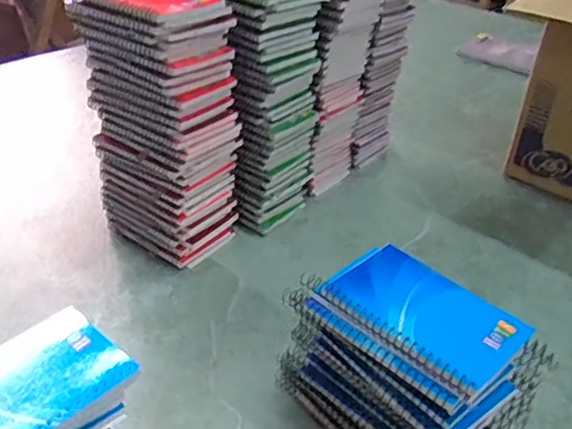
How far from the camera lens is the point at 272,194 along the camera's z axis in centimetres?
71.7

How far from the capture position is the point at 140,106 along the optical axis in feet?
1.955

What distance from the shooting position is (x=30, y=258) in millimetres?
680

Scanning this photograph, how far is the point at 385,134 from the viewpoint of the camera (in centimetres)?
93.5

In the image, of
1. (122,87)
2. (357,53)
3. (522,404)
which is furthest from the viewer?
(357,53)

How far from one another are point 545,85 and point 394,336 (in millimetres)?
502

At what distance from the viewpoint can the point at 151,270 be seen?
2.194ft

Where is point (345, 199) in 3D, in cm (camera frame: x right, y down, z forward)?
(7.5, -1.9, 73.6)

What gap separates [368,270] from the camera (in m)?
0.450

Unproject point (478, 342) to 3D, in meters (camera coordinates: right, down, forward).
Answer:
(0.132, 0.087, 0.397)

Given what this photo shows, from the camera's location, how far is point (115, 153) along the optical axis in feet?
2.146

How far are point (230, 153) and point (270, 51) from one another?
4.81 inches

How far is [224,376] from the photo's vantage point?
1.795 feet

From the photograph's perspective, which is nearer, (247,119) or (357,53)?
(247,119)

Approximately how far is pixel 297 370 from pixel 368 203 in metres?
0.291

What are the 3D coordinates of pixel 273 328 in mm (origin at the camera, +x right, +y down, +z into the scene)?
(-13, 117, 598)

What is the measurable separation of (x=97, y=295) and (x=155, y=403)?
0.168 metres

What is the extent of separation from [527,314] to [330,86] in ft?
1.169

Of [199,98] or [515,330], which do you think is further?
[199,98]

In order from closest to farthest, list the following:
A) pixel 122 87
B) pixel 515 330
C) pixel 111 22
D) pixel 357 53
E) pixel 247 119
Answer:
pixel 515 330
pixel 111 22
pixel 122 87
pixel 247 119
pixel 357 53

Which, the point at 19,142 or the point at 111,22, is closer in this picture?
the point at 111,22

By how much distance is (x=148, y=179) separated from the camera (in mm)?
643

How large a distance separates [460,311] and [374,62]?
0.452 m
